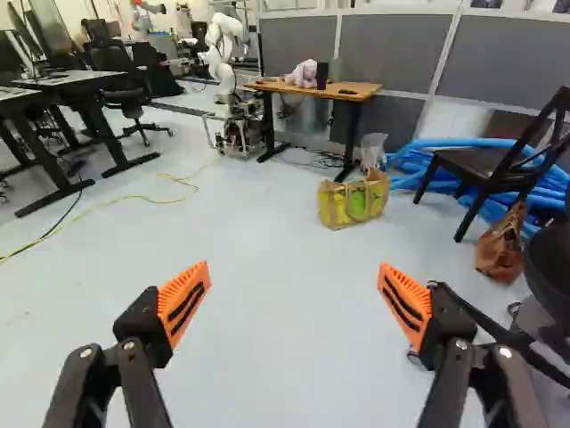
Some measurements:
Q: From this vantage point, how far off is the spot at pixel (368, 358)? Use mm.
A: Looks like 886mm.
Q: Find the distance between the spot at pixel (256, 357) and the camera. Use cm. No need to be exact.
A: I'd say 89cm.
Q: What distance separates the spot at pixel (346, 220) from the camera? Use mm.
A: Somewhere near 1483mm.
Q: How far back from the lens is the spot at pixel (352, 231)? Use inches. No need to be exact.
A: Roughly 58in.
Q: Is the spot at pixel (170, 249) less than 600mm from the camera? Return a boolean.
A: false
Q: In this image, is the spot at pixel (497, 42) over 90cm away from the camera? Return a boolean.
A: true
